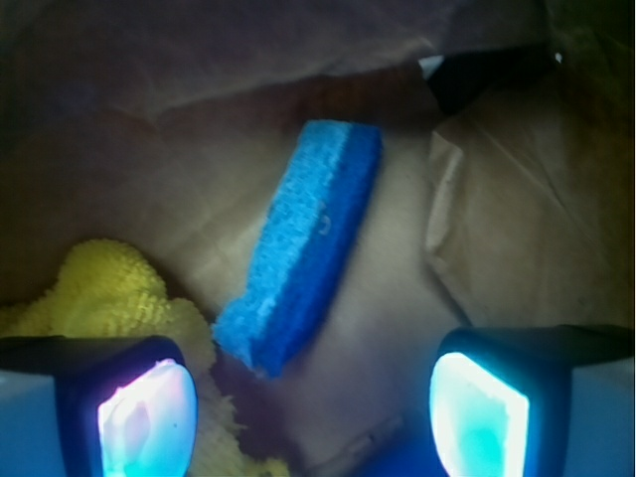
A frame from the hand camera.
**Question:** What's the distance from my viewpoint to the spot at (258, 320)? Give it in meters.
**Answer:** 0.075 metres

**Question:** Depth reading at the spot at (394, 342)? Give it in meters.
**Answer:** 0.096 metres

**Question:** Work out which of the spot at (214, 235) and the spot at (238, 63) is closer to the camera.
**Answer:** the spot at (238, 63)

**Question:** Check if the spot at (23, 211) is closer to camera than the spot at (395, 129).
**Answer:** yep

**Question:** The spot at (18, 310) to the spot at (395, 129), how far? Give it in meters.
**Answer:** 0.127 metres

